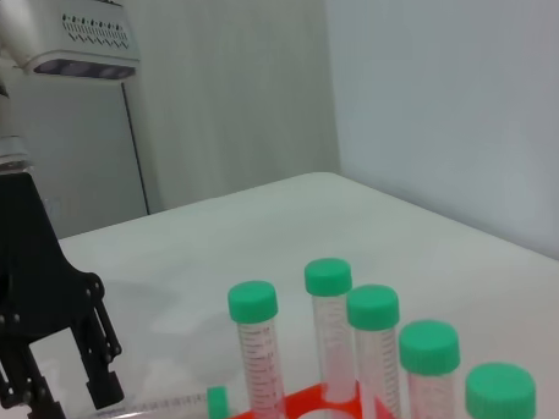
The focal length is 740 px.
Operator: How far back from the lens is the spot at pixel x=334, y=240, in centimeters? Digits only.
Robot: 69.0
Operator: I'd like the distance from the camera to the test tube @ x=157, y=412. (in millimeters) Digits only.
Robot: 459
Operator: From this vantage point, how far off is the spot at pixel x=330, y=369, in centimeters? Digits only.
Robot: 34.3
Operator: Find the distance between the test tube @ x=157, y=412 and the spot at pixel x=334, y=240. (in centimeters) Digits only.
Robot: 28.0
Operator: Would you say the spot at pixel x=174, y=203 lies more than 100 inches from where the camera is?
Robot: Nope
